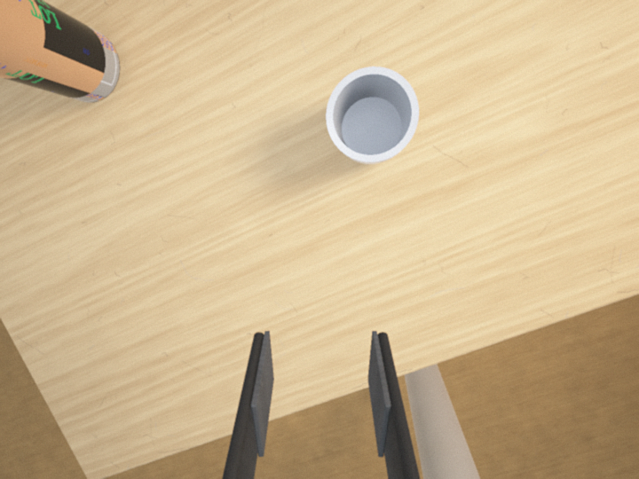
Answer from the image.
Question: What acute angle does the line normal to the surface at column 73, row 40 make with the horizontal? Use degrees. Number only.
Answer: 0

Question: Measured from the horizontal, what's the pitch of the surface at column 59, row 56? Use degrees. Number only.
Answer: 90

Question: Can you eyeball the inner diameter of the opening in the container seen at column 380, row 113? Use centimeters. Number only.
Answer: 4.5

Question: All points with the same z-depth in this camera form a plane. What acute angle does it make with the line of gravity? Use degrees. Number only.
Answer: 79

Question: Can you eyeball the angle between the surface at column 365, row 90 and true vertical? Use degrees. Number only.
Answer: 2

